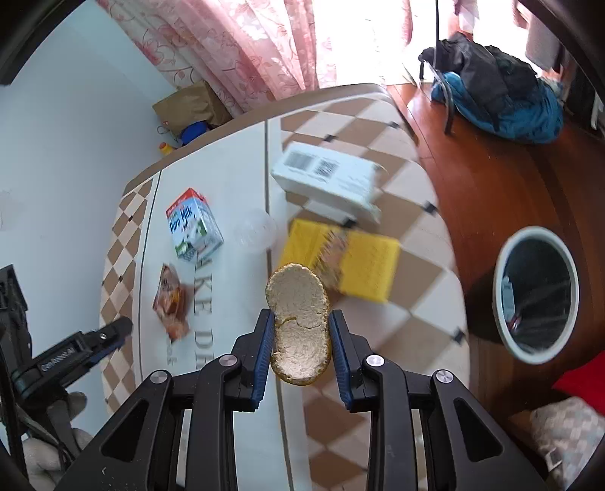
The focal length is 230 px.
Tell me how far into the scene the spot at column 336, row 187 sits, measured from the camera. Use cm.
19.1 cm, roughly.
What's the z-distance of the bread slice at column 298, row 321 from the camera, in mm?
120 mm.
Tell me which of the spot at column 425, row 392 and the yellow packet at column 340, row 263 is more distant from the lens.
The yellow packet at column 340, row 263 is more distant.
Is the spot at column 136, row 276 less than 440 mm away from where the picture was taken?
yes
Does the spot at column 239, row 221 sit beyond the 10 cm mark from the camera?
yes
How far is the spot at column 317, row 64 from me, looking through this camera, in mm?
613 mm, roughly.
